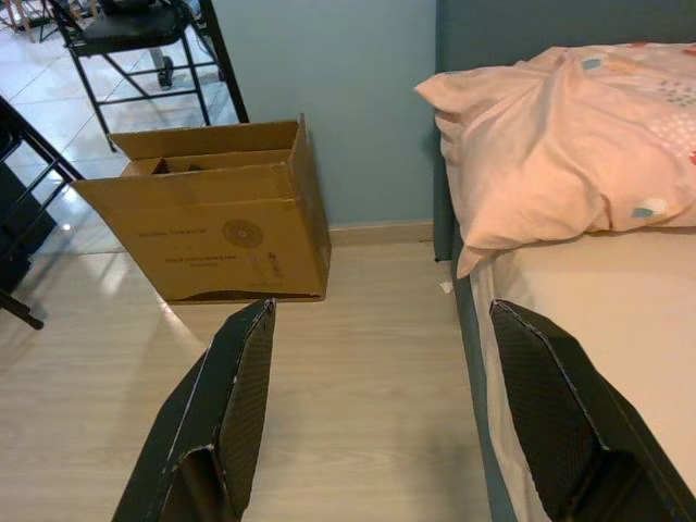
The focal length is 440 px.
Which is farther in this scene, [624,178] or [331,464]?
[331,464]

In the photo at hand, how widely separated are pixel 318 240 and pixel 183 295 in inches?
14.47

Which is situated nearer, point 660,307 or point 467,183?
point 660,307

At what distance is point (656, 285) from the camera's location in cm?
50.5

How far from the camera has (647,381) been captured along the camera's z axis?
0.42 metres

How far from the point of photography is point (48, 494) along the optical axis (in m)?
0.85

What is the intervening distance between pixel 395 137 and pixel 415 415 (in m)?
0.57

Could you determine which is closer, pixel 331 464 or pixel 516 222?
pixel 516 222

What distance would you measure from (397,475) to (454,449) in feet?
0.37

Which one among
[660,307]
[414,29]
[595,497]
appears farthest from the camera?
[414,29]

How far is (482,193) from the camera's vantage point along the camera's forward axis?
57.2 centimetres

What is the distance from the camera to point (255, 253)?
0.95 meters

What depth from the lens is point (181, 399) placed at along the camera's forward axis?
2.93 inches

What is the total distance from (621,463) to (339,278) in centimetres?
105.3

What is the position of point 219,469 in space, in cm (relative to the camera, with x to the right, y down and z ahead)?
(-2.0, 3.2, 6.8)

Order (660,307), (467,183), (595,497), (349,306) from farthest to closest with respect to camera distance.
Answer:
(349,306), (467,183), (660,307), (595,497)

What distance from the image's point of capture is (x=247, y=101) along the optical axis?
90.4 centimetres

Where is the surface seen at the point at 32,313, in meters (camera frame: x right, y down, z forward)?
(-0.832, 0.148, 1.174)

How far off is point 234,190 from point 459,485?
663 millimetres

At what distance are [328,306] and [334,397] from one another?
9.19 inches

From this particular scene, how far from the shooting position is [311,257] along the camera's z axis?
950 mm

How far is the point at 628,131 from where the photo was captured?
1.747ft

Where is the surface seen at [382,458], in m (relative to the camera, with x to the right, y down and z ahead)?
(0.062, 0.368, 0.817)
